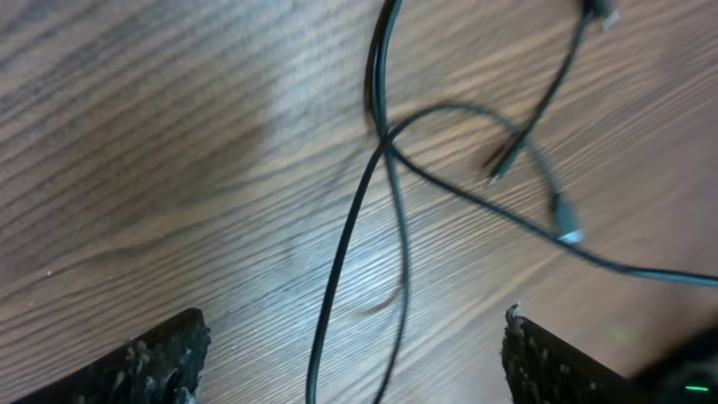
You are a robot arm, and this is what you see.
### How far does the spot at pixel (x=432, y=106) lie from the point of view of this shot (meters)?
Roughly 0.215 m.

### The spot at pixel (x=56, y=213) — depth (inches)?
I'd estimate 6.9 in.

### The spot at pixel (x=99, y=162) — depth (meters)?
Roughly 0.173 m from the viewpoint.

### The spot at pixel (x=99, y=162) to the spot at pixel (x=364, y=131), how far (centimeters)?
Around 13.3 cm, point to point.

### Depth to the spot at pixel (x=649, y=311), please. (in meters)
About 0.353 m.

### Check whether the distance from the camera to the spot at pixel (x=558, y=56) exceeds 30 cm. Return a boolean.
false

